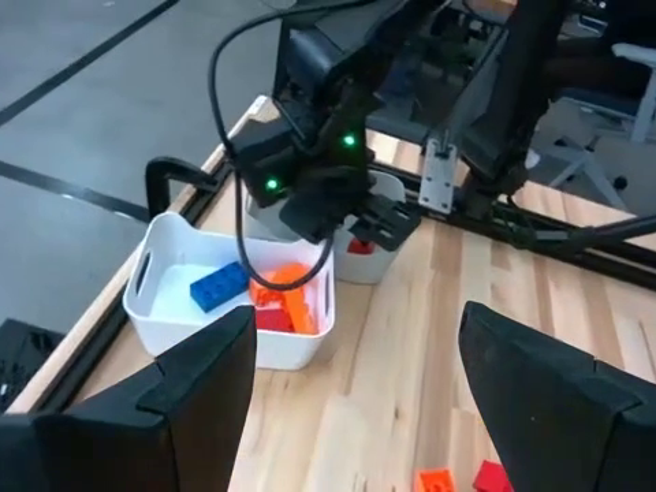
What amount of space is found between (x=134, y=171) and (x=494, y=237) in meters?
1.559

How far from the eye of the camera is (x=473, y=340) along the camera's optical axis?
9.9cm

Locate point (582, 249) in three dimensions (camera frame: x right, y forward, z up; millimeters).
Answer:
(371, 652, -5)

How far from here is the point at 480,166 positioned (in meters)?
0.605

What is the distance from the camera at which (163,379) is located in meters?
0.067

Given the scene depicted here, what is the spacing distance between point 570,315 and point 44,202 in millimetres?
1711

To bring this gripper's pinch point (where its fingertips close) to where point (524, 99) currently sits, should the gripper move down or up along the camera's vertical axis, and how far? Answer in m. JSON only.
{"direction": "up", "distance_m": 0.192}

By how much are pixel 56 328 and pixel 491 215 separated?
4.141 feet

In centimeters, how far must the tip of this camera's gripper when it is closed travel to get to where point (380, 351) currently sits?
41.0

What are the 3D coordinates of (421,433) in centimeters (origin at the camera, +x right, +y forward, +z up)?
(9.4, 44.8, -19.1)

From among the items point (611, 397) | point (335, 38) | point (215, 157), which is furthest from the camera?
point (215, 157)

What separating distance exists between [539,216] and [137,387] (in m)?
0.729

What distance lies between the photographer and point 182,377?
68mm

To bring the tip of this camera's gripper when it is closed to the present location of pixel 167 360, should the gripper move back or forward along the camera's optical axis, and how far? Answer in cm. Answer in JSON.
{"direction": "back", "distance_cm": 3.5}

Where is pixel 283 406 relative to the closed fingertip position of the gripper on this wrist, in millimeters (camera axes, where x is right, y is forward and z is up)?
(-52, 328, -140)

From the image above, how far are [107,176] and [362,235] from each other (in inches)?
62.28

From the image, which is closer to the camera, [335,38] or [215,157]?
[335,38]

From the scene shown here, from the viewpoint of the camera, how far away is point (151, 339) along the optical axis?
42.2 centimetres

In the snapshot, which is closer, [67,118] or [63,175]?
[63,175]

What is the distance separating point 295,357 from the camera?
44.1cm

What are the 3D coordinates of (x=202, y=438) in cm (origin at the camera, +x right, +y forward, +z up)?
(-2.0, 6.9, -3.1)

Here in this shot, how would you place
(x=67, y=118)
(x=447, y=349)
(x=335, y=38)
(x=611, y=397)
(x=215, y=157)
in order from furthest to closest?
(x=67, y=118)
(x=215, y=157)
(x=447, y=349)
(x=335, y=38)
(x=611, y=397)

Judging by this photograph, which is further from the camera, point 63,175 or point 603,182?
point 603,182

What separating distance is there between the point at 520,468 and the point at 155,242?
1.477 feet

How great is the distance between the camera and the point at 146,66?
236.7 cm

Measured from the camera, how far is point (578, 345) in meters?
0.571

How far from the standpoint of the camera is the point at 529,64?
1.607 feet
